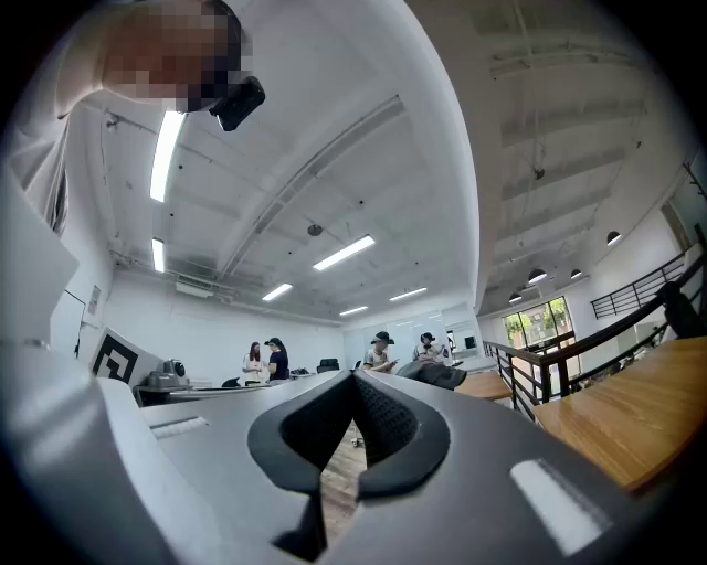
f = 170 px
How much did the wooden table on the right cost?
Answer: The photo can't tell me what the wooden table cost.
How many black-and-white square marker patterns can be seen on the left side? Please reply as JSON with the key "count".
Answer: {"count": 1}
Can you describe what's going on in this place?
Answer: This is a wide fisheye view of a bright, white-walled indoor space with long ceiling lights, seen from just behind a gripper with dark pads. A few people are standing or sitting in the background, and someone with a blurred face leans in at the top left. On the right there are wooden surfaces, dark railings and a tall window with greenery outside.
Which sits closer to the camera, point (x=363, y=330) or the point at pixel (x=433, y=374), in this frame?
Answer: point at pixel (x=433, y=374)
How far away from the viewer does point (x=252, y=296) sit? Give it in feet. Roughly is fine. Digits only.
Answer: 15
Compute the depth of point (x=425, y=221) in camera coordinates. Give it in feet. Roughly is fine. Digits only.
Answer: 11
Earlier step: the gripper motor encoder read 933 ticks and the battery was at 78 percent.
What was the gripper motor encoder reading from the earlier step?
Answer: The gripper motor encoder read 933 ticks.
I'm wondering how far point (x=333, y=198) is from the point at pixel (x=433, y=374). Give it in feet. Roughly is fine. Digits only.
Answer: 9
